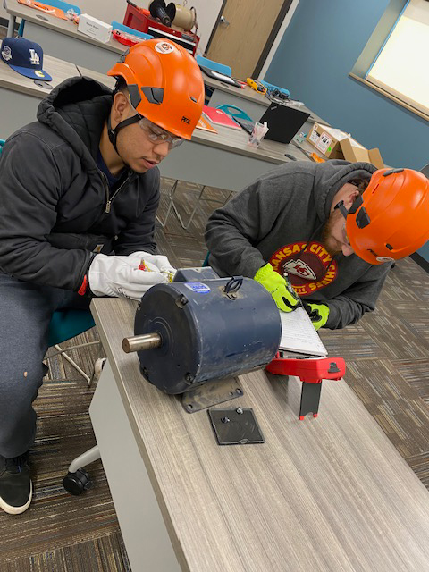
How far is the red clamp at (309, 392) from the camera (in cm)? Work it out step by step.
Edge pixels: (265, 369), (345, 369)
Physical size: about 18.7 cm
Size in the image = 345 - 265 = 80 px
Focal length: about 380 px
Distance from the camera = focal length * physical size / size in the image = 380 * 18.7 / 80 = 88.8 cm
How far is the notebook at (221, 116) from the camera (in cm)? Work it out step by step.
Edge pixels: (202, 114), (239, 126)
Physical size: about 27.0 cm
Size in the image = sqrt((239 - 202)^2 + (126 - 114)^2) = 39 px
Distance from the camera = focal length * physical size / size in the image = 380 * 27.0 / 39 = 263.1 cm
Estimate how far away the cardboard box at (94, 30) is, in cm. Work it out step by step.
Edge pixels: (78, 21), (111, 36)
Physical size: about 25.6 cm
Size in the image = sqrt((111 - 78)^2 + (36 - 21)^2) = 36 px
Distance from the camera = focal length * physical size / size in the image = 380 * 25.6 / 36 = 270.2 cm
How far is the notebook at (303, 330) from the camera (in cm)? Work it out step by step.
Edge pixels: (300, 307), (300, 356)
Physical size: about 13.6 cm
Size in the image = 356 - 307 = 49 px
Distance from the camera = focal length * physical size / size in the image = 380 * 13.6 / 49 = 105.5 cm
